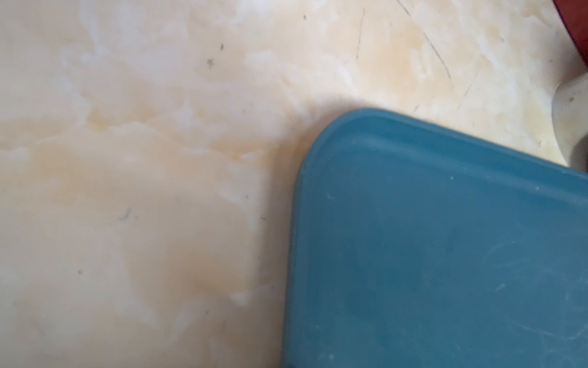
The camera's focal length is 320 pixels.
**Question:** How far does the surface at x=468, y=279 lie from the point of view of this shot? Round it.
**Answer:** about 13 centimeters

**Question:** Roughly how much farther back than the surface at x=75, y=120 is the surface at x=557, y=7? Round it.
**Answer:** about 13 centimeters

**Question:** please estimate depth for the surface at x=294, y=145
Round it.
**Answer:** about 12 centimeters

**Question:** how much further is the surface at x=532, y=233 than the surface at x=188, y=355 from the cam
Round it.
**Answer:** about 6 centimeters

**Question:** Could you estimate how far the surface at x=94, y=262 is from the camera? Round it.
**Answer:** about 8 centimeters

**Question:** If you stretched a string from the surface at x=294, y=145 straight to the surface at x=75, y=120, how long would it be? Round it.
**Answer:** about 7 centimeters

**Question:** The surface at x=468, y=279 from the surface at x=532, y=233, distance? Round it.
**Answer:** about 5 centimeters

